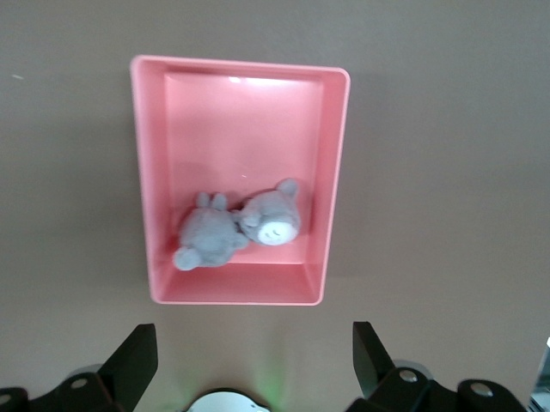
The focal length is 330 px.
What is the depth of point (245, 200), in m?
0.522
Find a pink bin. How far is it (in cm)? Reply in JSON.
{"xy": [229, 128], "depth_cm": 48.1}
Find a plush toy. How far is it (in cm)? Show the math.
Location: (210, 238)
Edges: (191, 213), (218, 266)
Size in the image = sqrt((218 - 191)^2 + (266 - 213)^2) = 59 px
Actual size ≈ 8.8 cm
Distance from the camera = focal length * actual size / size in the image = 330 * 8.8 / 59 = 49.2 cm
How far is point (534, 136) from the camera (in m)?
0.510
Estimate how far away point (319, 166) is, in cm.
48.9
